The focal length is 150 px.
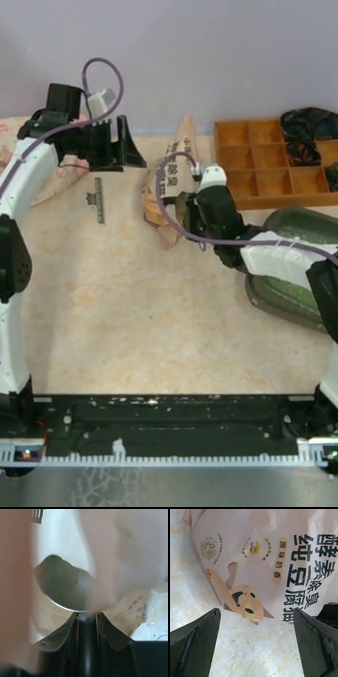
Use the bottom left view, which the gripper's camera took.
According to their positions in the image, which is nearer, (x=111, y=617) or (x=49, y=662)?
(x=49, y=662)

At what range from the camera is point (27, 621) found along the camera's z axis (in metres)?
0.241

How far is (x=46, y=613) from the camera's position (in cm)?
23.6

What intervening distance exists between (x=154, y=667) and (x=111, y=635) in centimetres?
5.0

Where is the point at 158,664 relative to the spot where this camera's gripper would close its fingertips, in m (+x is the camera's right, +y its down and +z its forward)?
(0.010, -0.007, -0.119)

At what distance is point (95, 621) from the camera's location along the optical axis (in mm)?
114

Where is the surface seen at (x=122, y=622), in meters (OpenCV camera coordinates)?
(0.054, 0.042, 0.209)

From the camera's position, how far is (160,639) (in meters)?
0.198

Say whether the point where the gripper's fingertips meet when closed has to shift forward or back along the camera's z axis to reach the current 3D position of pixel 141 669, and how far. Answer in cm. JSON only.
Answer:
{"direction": "back", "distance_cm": 11.9}

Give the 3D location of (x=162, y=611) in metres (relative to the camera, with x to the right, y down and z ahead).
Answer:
(0.109, 0.025, 0.204)

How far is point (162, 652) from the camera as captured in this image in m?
0.031

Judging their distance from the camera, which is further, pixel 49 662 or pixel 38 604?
pixel 38 604

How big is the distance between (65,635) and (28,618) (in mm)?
173

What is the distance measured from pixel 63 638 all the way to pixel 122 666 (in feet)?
0.181

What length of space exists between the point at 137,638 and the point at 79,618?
0.408 feet

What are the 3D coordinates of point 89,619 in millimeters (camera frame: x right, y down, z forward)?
(4, 21, 119)

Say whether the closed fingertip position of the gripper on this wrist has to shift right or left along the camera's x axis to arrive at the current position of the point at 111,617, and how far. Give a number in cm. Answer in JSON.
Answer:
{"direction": "right", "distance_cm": 3.2}

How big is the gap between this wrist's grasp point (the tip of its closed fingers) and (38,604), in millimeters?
118

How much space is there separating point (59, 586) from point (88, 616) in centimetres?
3.4

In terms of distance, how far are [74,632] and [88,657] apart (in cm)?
1.7

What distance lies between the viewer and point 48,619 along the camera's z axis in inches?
9.26

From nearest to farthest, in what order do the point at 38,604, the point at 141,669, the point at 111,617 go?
the point at 141,669 → the point at 111,617 → the point at 38,604

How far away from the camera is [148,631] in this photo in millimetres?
204

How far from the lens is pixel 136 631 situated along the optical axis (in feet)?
0.681

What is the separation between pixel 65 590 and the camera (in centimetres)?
12.8

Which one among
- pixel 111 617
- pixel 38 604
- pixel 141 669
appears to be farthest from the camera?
pixel 38 604
